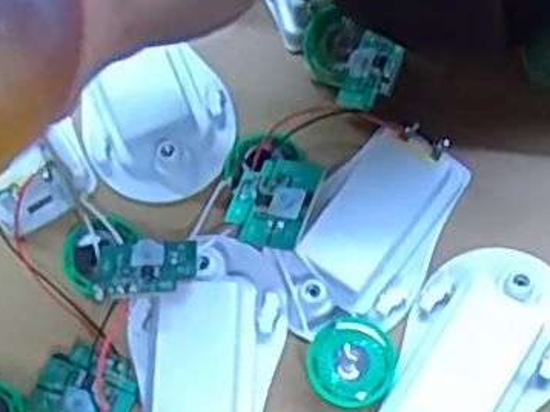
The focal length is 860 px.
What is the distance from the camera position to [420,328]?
28.1 centimetres

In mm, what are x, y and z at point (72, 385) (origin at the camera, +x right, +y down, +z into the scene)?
(-67, 59, 282)

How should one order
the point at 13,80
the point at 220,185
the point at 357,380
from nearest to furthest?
the point at 13,80 < the point at 357,380 < the point at 220,185

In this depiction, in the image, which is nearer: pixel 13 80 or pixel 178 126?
pixel 13 80

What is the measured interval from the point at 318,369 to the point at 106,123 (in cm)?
11.3

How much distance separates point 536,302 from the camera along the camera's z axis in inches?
10.71

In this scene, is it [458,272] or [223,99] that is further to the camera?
[223,99]

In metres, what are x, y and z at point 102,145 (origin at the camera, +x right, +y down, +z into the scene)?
(-0.061, -0.021, 0.309)

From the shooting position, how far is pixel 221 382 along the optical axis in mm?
269

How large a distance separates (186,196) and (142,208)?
1.7cm

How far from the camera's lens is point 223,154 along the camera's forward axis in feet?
1.022

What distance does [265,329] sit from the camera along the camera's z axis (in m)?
0.282

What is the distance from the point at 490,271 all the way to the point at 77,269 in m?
0.140

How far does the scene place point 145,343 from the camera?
28.9 cm

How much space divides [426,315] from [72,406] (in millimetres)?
120

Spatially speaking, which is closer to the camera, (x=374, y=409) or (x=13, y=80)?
(x=13, y=80)

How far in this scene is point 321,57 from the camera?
12.35 inches

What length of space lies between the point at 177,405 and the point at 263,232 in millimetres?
62

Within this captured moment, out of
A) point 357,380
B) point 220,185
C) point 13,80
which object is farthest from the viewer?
point 220,185

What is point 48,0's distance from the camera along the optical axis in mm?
183

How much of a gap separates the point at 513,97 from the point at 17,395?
7.80 inches

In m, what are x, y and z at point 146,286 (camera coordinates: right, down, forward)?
(-0.040, 0.025, 0.267)

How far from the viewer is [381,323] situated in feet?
0.922
